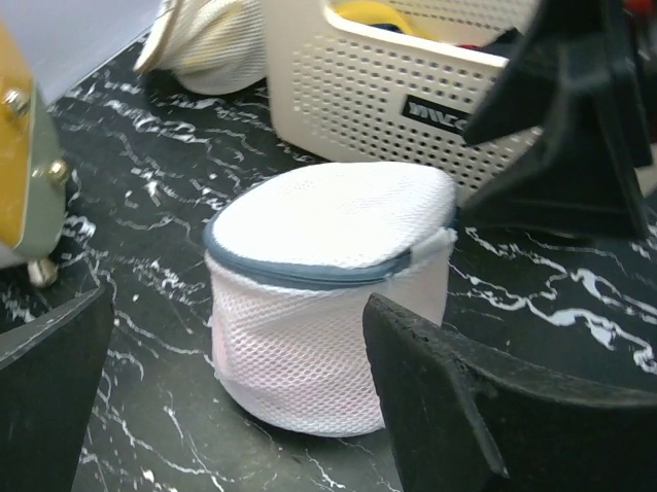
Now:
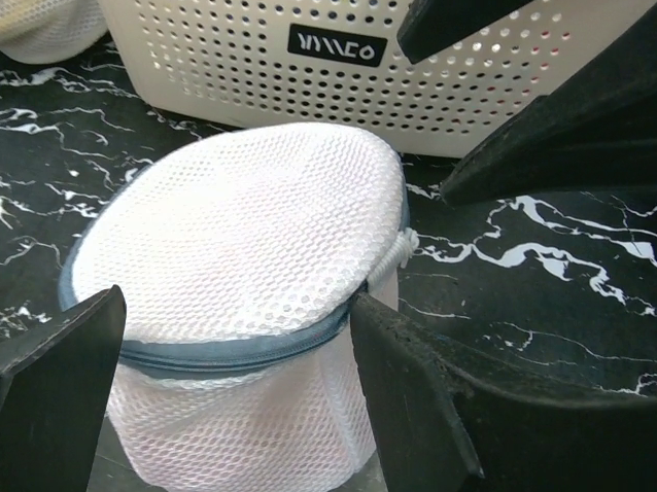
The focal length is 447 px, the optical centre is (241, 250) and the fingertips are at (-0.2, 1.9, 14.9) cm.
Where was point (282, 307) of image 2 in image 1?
[350, 252]
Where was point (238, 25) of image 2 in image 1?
[366, 89]
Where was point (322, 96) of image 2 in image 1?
[421, 153]
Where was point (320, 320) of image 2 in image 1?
[374, 265]
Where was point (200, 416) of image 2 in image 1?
[281, 320]
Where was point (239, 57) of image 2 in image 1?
[361, 112]
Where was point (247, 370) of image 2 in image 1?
[320, 285]
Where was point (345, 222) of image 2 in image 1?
[405, 215]
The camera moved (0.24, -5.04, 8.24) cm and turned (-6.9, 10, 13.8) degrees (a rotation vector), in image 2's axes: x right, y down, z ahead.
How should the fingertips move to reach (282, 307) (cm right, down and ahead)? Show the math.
Match in image 1: (350, 252)
Lens distortion: small
Corrected for the turn = (350, 252) rotated by (6.9, -10, -13.8) degrees = (262, 183)
Parallax in y = 183 − 307 = -124 px
Pixels from centre = 183 − 250 = -67 px
Depth = (focal length × move down − pixels from centre × move ahead) ÷ parallax = (447 × (-5.04) − (-67) × 8.24) ÷ (-124) = (-2252.88 − (-552.08)) ÷ (-124) = -1700.8 ÷ (-124) = 13.7 cm
Right of the camera = (x − centre x) × depth ÷ focal length = (282 − 241) × 13.7 ÷ 447 = 1.3 cm
Down from the camera = (y − centre y) × depth ÷ focal length = (307 − 250) × 13.7 ÷ 447 = 1.7 cm
From the fingertips = (right, down, depth) − fingertips = (1.3, 1.7, 13.7) − (-0.2, 1.9, 14.9) = (1.5, -0.2, -1.2) cm
Is that point where the fingertips would close? maybe
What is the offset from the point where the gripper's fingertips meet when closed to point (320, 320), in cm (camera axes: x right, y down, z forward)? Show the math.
Match in image 1: (374, 265)
Lens distortion: small
Corrected for the turn = (374, 265) rotated by (6.9, -10, -13.8) degrees = (287, 190)
Parallax in y = 190 − 320 = -130 px
Pixels from centre = 190 − 250 = -60 px
Depth = (focal length × move down − pixels from centre × move ahead) ÷ parallax = (447 × (-5.04) − (-60) × 8.24) ÷ (-130) = (-2252.88 − (-494.4)) ÷ (-130) = -1758.48 ÷ (-130) = 13.5 cm
Right of the camera = (x − centre x) × depth ÷ focal length = (320 − 241) × 13.5 ÷ 447 = 2.4 cm
Down from the camera = (y − centre y) × depth ÷ focal length = (320 − 250) × 13.5 ÷ 447 = 2.1 cm
From the fingertips = (right, down, depth) − fingertips = (2.4, 2.1, 13.5) − (-0.2, 1.9, 14.9) = (2.6, 0.2, -1.4) cm
Is that point where the fingertips would close? maybe
